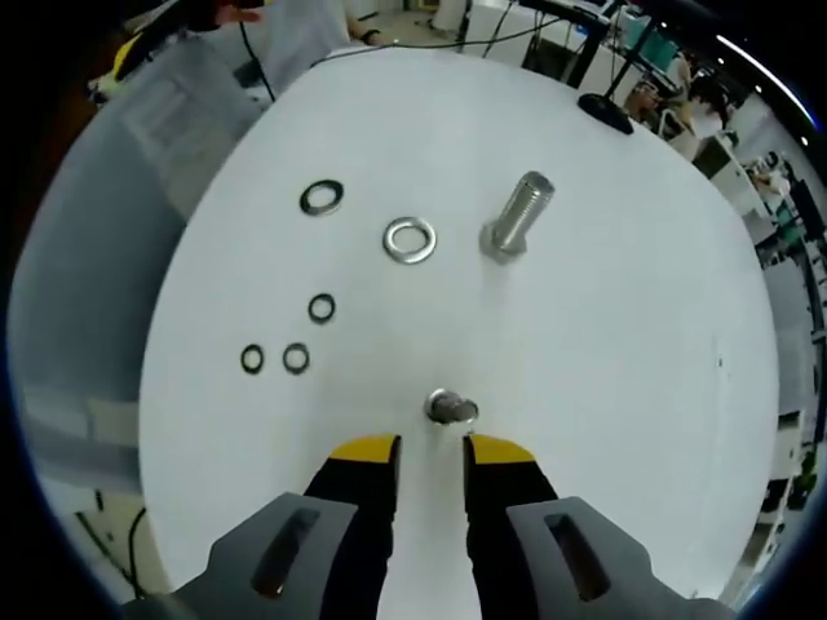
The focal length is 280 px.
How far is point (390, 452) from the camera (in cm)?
8.9
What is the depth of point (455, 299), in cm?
16.5
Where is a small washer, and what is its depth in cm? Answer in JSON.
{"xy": [328, 184], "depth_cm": 18.3}
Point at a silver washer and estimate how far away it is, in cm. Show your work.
Position in the image: (403, 257)
Edges: (383, 240), (436, 240)
Apparent size = 436 - 383 = 53 px
Physical size: about 3.4 cm
Distance = focal length * physical size / apparent size = 280 * 3.4 / 53 = 18.0 cm
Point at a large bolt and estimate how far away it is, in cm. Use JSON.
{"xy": [504, 244], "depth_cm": 16.2}
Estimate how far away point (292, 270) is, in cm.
16.2
